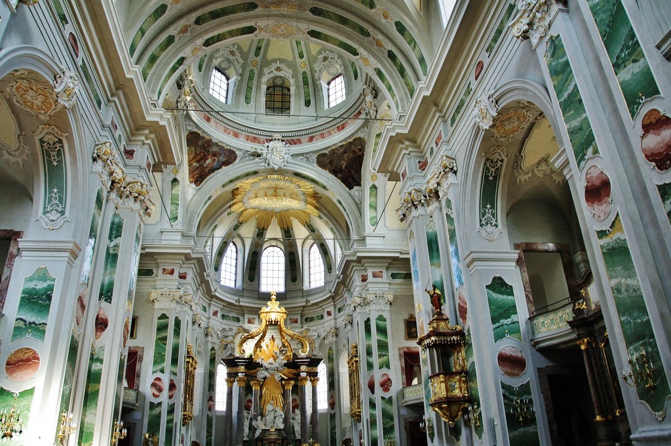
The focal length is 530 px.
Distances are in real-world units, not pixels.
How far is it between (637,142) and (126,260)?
9.44m

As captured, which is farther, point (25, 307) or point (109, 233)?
point (109, 233)

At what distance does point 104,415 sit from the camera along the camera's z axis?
9648 millimetres

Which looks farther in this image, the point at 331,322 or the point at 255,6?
the point at 331,322

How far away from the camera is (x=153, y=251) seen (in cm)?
1816

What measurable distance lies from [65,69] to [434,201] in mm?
7445

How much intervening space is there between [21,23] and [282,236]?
20.8 metres

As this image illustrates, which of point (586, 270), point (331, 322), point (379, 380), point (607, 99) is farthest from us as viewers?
point (331, 322)

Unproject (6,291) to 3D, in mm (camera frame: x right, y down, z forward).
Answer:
(-5715, 1189, 9242)

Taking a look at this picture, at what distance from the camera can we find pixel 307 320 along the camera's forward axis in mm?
26047

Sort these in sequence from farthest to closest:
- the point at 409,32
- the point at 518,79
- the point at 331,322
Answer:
the point at 331,322
the point at 409,32
the point at 518,79

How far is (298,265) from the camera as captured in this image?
2756cm

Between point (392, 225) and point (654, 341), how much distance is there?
15.3 metres

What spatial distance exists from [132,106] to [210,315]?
1417 centimetres

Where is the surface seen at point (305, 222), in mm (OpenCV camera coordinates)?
(-1374, -45, 24531)

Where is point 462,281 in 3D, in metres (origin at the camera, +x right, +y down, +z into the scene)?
(2.44, 1.12, 10.20)

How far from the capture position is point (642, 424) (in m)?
5.08

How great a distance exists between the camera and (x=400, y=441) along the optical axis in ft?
54.4

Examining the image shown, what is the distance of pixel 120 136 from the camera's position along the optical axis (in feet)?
37.1

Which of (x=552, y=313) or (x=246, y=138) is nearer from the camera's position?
(x=552, y=313)

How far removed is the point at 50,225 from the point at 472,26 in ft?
26.8

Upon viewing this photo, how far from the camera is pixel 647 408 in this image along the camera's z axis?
16.5 feet

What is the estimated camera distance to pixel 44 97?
835cm
